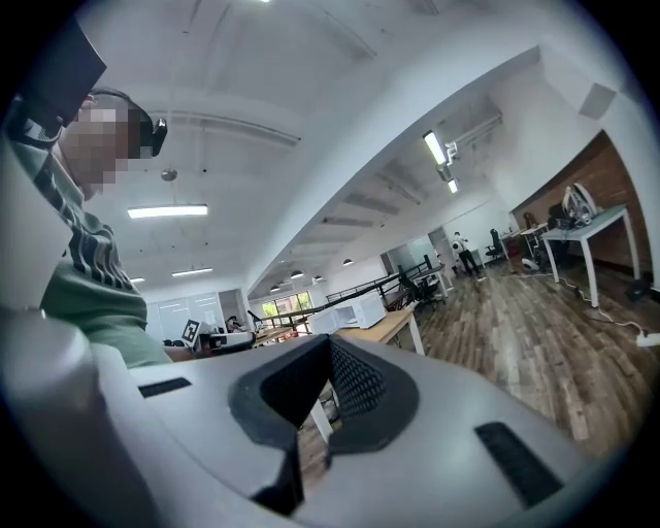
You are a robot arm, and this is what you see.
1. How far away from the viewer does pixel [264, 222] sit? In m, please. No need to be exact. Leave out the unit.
3.42
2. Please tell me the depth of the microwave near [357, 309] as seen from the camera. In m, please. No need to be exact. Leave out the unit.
1.30
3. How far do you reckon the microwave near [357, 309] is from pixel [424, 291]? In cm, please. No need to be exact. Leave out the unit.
278
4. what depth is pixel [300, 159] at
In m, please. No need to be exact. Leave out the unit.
2.09
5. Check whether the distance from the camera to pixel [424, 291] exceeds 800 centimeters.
No
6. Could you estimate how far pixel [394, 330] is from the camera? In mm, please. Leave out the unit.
1059
